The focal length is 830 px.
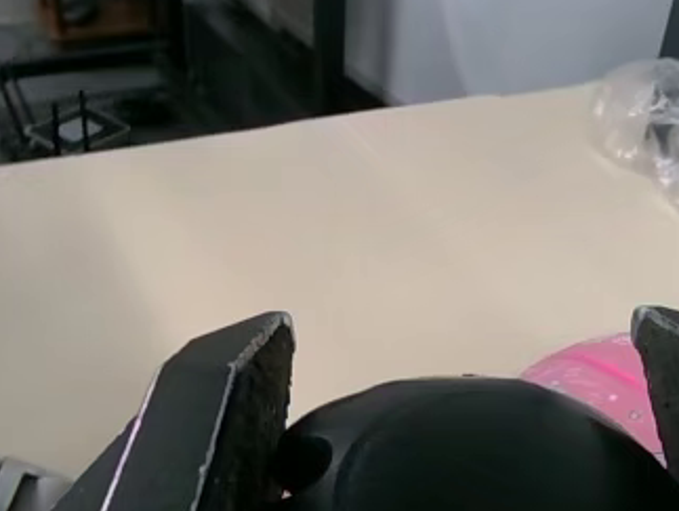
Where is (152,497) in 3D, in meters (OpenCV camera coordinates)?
(-0.014, 0.019, 0.063)

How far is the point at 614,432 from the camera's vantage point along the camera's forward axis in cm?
8.2

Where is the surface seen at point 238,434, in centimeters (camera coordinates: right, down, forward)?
(-0.9, 1.6, 7.4)

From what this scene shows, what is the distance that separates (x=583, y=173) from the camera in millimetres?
787

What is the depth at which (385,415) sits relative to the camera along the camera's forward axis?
0.079 metres

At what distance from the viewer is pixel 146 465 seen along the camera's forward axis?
0.218 feet

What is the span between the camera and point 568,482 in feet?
0.240

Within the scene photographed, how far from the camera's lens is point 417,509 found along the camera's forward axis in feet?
0.229

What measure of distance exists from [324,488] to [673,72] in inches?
32.27

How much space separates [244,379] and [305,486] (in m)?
0.012

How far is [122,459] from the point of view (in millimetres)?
68

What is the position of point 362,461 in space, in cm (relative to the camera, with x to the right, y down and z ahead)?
(0.2, 1.9, 7.4)

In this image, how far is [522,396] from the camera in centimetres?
8.3

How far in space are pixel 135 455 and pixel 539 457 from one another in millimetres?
36

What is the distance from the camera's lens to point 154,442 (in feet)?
0.225
